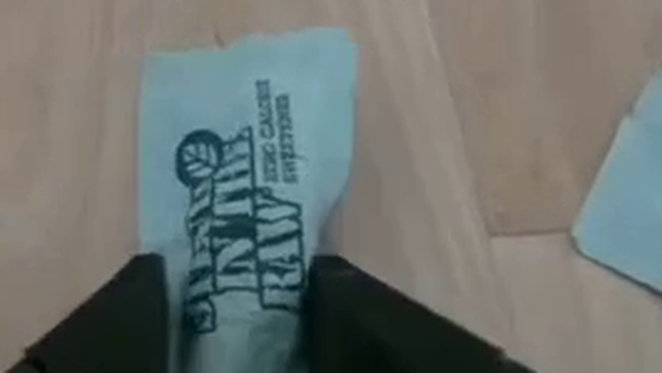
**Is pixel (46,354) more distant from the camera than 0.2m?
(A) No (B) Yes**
A

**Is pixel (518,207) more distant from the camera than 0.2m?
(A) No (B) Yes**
A

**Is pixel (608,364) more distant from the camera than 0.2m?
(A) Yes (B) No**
B

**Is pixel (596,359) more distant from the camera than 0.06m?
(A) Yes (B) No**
A

